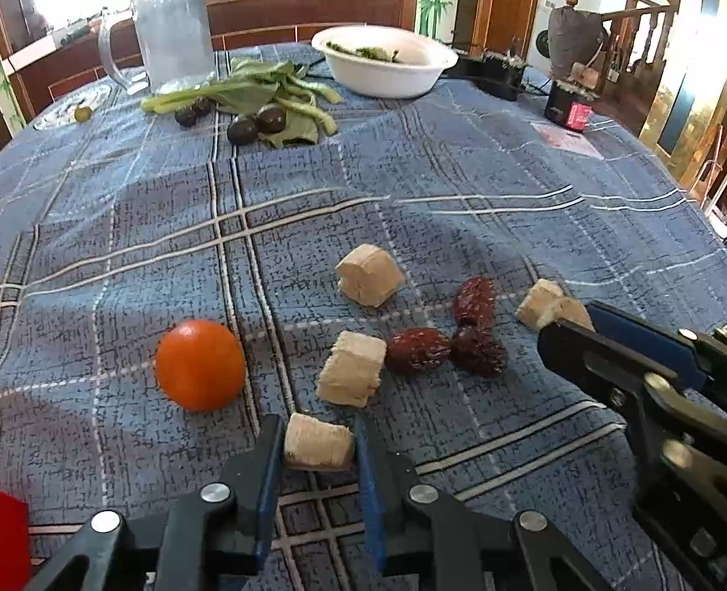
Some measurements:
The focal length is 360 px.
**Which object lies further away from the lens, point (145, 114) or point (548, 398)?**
point (145, 114)

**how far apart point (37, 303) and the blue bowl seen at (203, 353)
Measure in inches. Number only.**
not in frame

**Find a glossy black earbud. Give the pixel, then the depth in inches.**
no glossy black earbud in this image

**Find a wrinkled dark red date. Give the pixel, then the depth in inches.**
(418, 350), 5.3 inches

